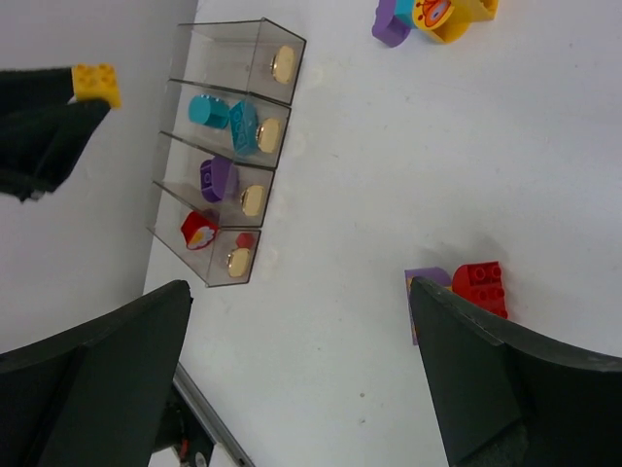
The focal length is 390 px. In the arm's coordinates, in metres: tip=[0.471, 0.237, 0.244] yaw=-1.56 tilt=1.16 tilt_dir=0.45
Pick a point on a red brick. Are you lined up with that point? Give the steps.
Red brick: at (479, 284)
Spot straight below the gripper: (479, 280)
Gap right in the picture ≈ -0.001 m
Gap up in the picture ≈ -0.004 m
Picture right, in the arm's axes = (cos(yaw), sin(yaw)) = (cos(-1.56), sin(-1.56)) = (0.011, -1.000)
Picture up, in the arm's axes = (-sin(yaw), cos(yaw)) = (1.000, 0.011)
Move = gap right × picture right + gap up × picture up = -0.001 × (0.011, -1.000) + (-0.004) × (1.000, 0.011) = (-0.004, 0.001) m
New position = tip + move = (0.471, 0.237) + (-0.004, 0.001) = (0.467, 0.238) m
Distance to move = √((-0.004)² + 0.001²) = 0.004 m
Lined up (within 0.02 m)? 0.004 < 0.02, so yes
